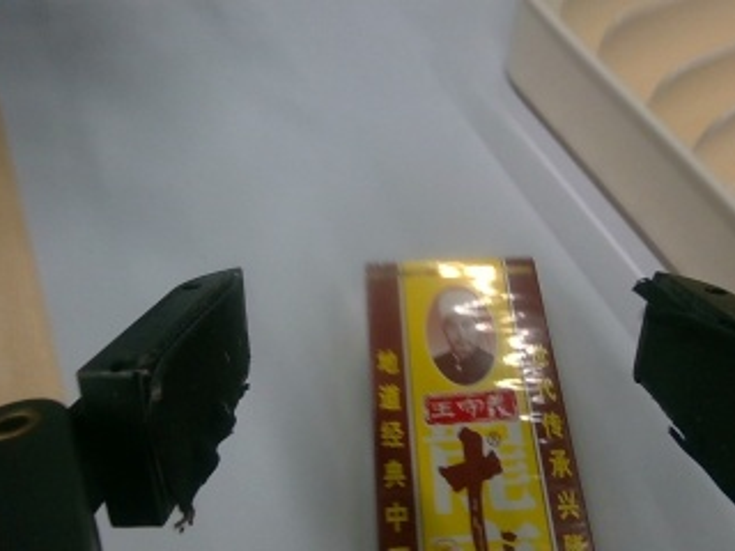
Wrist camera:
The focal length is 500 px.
- closer one (the yellow box at 474,402, pixel 240,171): The yellow box at 474,402.
- depth at pixel 35,281: 20 cm.
- range to pixel 607,92: 18 cm.
- pixel 285,42 depth beyond pixel 499,198: 4 cm.
- pixel 517,368 camera range: 15 cm.
